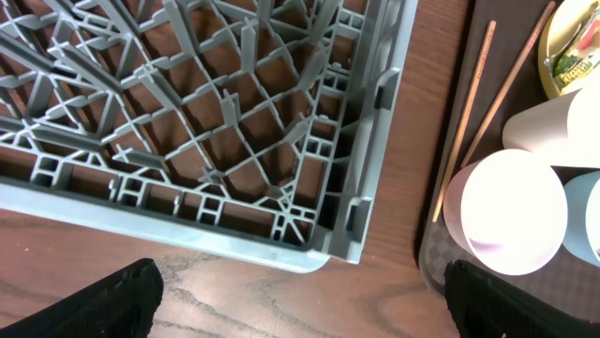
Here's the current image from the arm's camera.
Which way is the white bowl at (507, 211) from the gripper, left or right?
The answer is right.
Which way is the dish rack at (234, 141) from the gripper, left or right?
The answer is left.
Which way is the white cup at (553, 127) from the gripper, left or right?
The answer is right.
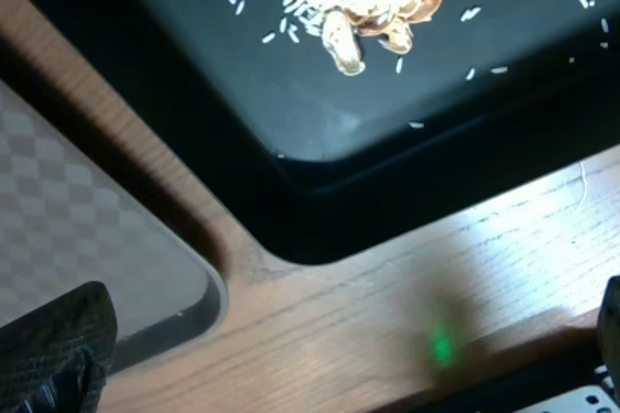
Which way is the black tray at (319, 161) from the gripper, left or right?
The answer is left.
